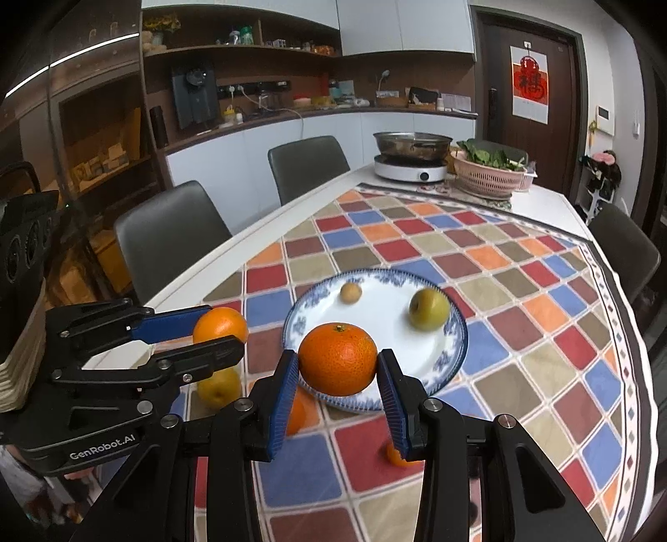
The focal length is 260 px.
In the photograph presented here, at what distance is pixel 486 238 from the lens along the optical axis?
453 mm

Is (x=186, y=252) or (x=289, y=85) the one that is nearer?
(x=186, y=252)

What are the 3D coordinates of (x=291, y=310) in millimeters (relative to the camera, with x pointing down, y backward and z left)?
(29, -325, 59)

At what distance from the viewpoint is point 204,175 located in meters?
0.88

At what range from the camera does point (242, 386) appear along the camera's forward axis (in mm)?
256

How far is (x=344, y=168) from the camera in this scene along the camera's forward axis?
1.00m

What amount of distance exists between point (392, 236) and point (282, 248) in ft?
0.69

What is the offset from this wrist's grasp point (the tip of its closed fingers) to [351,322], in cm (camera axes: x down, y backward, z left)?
(0.6, -18.6, -1.6)

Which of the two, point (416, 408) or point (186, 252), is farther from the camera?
point (186, 252)

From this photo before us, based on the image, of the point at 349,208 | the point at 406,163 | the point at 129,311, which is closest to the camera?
the point at 129,311

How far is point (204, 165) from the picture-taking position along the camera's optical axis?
33.56 inches

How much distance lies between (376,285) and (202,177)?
90.3 cm

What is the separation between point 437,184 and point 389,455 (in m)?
0.78

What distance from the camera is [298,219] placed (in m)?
0.57

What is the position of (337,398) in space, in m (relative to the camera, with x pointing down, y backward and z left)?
(0.104, -0.226, 0.000)

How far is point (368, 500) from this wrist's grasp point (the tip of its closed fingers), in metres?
0.14

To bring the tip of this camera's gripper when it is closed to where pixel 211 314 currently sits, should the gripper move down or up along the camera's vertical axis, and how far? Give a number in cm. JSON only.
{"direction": "up", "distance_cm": 2.0}

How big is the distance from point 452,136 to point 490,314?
5.634 ft

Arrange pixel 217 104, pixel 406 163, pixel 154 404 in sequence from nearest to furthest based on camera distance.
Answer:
pixel 154 404 < pixel 406 163 < pixel 217 104

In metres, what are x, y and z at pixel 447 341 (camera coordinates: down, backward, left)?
(0.061, -0.268, -0.125)

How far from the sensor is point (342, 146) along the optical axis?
5.239ft

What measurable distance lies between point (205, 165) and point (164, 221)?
325 millimetres

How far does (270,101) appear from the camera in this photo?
4.275 ft

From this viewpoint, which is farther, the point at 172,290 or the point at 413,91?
the point at 413,91

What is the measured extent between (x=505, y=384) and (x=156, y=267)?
905 mm

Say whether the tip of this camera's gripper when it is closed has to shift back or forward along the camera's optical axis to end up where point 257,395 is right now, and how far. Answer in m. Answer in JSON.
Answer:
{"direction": "back", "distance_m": 0.047}

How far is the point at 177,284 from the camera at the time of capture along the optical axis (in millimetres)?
419
